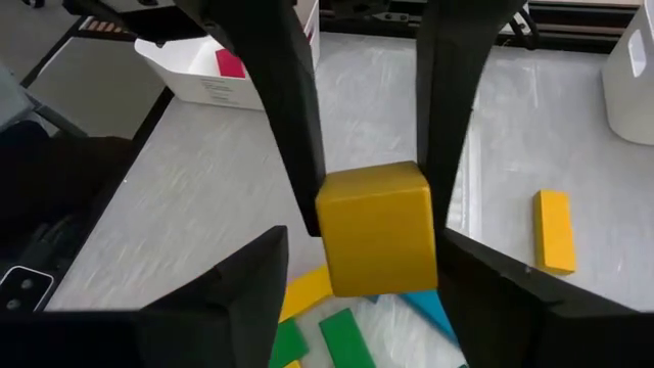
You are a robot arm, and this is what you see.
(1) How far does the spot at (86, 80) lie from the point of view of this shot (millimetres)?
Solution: around 1647mm
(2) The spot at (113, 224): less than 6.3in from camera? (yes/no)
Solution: no
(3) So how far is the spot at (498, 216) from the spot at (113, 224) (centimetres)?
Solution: around 39.8cm
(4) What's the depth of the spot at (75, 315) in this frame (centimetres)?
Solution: around 3.6cm
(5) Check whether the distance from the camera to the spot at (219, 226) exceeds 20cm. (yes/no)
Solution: yes
